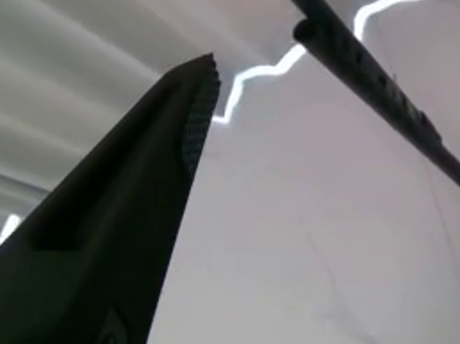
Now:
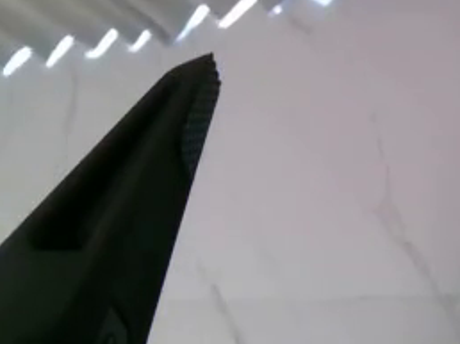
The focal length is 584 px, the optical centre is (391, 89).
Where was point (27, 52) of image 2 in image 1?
out of view
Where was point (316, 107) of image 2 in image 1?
[242, 229]
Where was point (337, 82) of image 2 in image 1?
[257, 197]
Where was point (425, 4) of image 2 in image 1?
[319, 96]
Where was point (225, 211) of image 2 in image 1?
out of view
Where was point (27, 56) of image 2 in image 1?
out of view
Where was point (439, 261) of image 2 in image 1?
out of view
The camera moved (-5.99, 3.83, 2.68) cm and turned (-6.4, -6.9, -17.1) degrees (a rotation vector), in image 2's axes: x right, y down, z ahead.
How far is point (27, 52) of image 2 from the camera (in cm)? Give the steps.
In image 1: out of view, so can't triangulate
Depth ≈ 189.8 cm
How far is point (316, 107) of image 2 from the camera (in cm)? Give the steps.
In image 1: (242, 229)
Lens distortion: small
Corrected for the turn = (242, 229) rotated by (6.4, 6.9, 17.1) degrees = (292, 122)
Parallax in x = 292 - 316 = -24 px
Pixels from centre = 292 - 391 = -99 px
Depth = (focal length · move right - pixels from centre · move ahead) / parallax = (584 · (-5.99) - (-99) · 2.68) / (-24) = (-3498.16 - (-265.32)) / (-24) = -3232.84 / (-24) = 134.7 cm
